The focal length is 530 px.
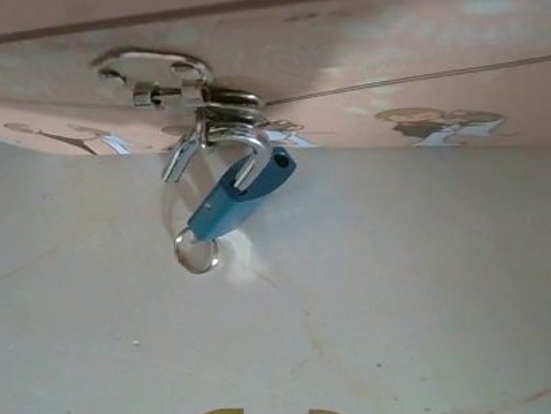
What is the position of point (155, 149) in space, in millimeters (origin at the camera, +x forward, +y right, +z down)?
(172, -39, -18)

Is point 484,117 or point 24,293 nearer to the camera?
point 484,117

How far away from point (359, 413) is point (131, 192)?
0.345 ft

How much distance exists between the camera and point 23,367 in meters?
0.20

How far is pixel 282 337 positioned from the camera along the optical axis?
0.510ft

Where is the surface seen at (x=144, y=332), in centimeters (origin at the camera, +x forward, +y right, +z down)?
(17.5, -4.4, 4.3)

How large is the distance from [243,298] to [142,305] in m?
0.04

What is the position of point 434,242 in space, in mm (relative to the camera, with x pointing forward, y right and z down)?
(142, 42, 10)

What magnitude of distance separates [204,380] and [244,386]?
0.047 feet

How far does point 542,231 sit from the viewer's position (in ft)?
0.43

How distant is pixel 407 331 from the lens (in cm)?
14.1

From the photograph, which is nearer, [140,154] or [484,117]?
[484,117]

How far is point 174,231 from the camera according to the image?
17.6 centimetres

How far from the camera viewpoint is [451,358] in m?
0.14

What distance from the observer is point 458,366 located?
0.443 ft

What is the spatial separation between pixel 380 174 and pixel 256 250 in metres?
0.04

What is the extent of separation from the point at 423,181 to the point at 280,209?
4.3cm

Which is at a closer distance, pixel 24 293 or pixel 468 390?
pixel 468 390

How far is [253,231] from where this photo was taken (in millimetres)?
164

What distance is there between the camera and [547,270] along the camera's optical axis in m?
0.13
